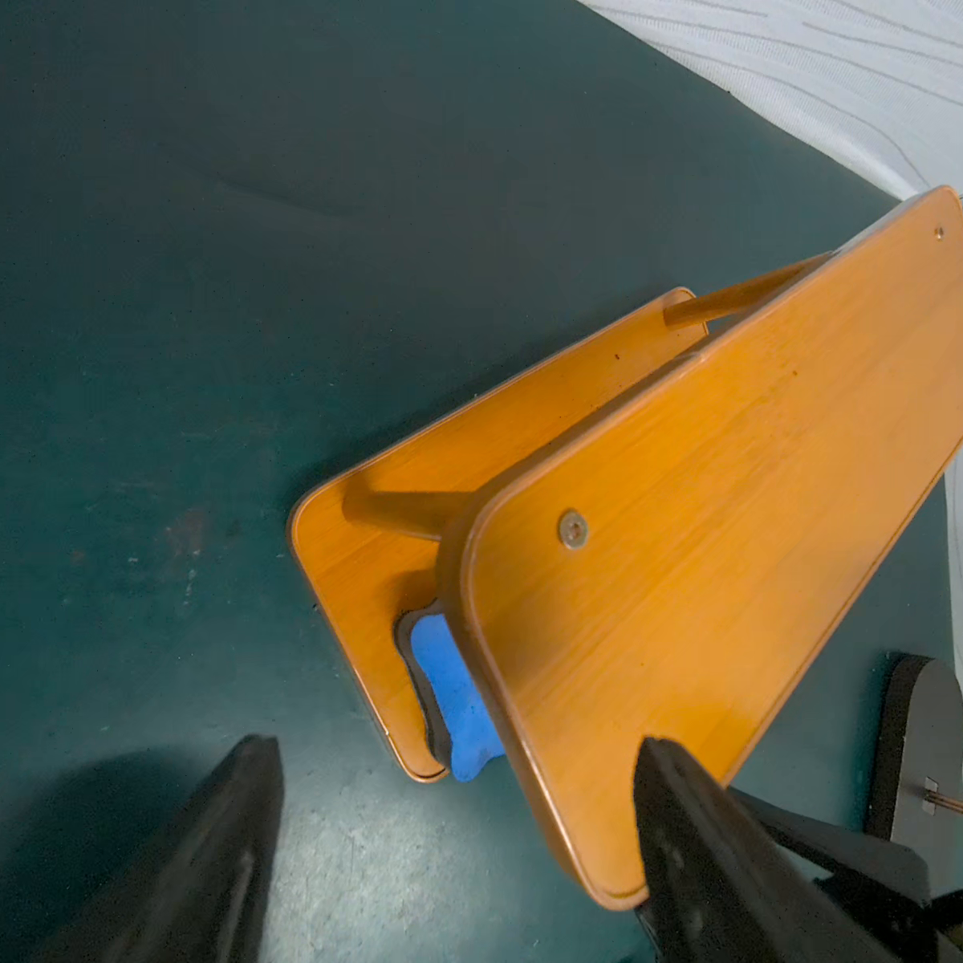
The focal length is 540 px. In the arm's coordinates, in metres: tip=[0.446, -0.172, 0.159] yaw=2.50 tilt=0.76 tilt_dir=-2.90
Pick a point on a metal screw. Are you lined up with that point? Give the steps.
Metal screw: at (572, 526)
Spot straight below the gripper: (276, 630)
Offset right in the image ≈ 0.028 m
Offset up in the image ≈ 0.040 m
Image right, in the arm's axes = (cos(yaw), sin(yaw)) = (cos(2.50), sin(2.50)) = (-0.801, 0.598)
Image up, in the arm's axes = (-sin(yaw), cos(yaw)) = (-0.598, -0.801)
Move = offset right * image right + offset up * image up = 0.028 * (-0.801, 0.598) + 0.040 * (-0.598, -0.801) = (-0.046, -0.015) m
Goal = tip + move = (0.446, -0.172) + (-0.046, -0.015) = (0.400, -0.187) m
Length of the move = sqrt((-0.046)^2 + (-0.015)^2) = 0.048 m
Lined up (within 0.02 m)? 0.048 >= 0.02, so no
